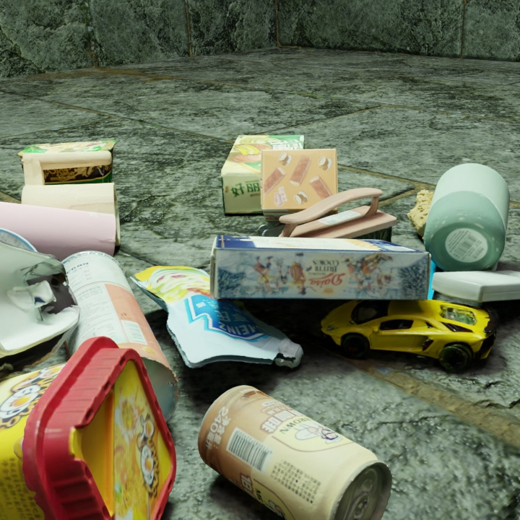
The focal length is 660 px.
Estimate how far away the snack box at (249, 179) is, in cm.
101.9
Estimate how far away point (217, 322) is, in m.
0.576
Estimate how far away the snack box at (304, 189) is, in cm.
84.8
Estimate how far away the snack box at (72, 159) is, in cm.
89.4
